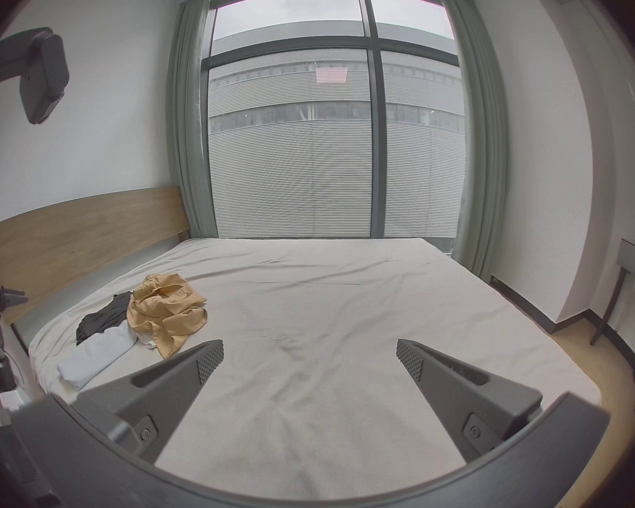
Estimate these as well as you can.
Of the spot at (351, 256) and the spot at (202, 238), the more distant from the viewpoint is the spot at (202, 238).
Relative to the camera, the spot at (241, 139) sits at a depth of 132.0 centimetres.
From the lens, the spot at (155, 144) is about 103.4 centimetres away.
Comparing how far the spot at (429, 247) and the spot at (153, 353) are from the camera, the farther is the spot at (429, 247).
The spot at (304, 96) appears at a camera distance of 119.8 centimetres.
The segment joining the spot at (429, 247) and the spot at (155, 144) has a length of 222.2 centimetres.
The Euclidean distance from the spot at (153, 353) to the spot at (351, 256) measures 96.6 centimetres.
